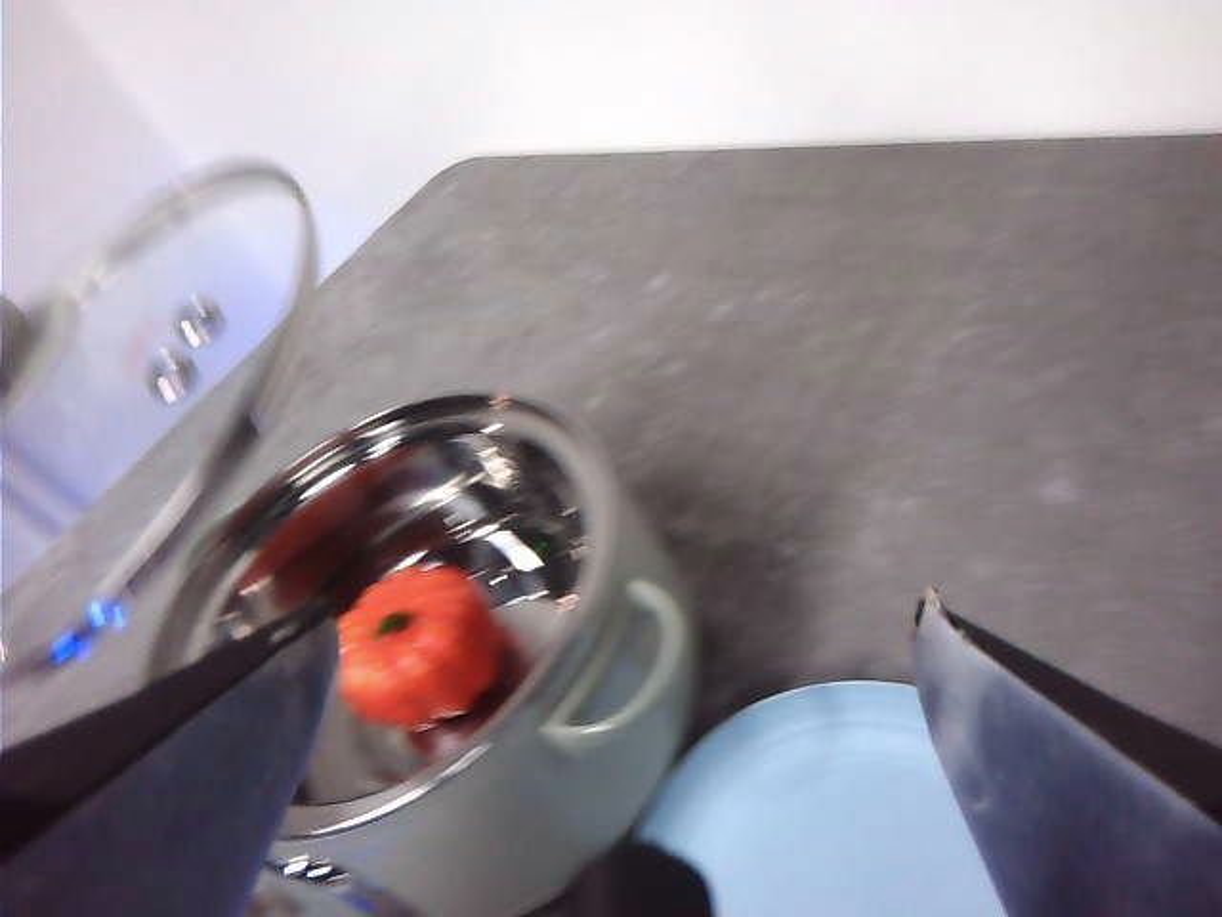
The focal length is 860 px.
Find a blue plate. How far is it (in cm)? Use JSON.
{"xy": [821, 812], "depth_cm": 38.7}
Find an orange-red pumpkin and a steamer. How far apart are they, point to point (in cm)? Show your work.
Orange-red pumpkin: pixel (417, 644), depth ≈ 39.8 cm
Steamer: pixel (602, 774), depth ≈ 35.6 cm
Difference across the image ≈ 9.7 cm
Depth difference = 39.8 - 35.6 = 4.2 cm
Distance = sqrt(difference across the image^2 + depth difference^2) = sqrt(9.7^2 + 4.2^2) = 10.6 cm
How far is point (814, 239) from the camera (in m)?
0.68
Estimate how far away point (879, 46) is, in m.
0.69
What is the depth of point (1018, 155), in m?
0.66
